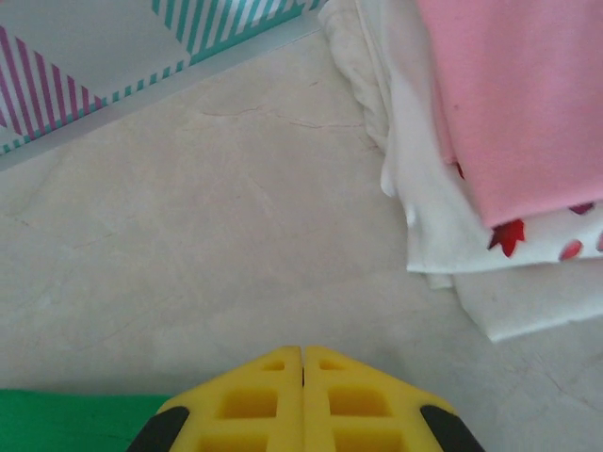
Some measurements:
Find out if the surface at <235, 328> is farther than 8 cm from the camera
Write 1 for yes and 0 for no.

1

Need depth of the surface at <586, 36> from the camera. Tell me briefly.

I'd estimate 12.5 cm.

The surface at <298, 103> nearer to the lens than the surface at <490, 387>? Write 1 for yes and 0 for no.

0

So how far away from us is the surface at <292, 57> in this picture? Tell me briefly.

Roughly 23.2 cm.

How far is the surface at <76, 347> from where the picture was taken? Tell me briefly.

I'd estimate 22.7 cm.

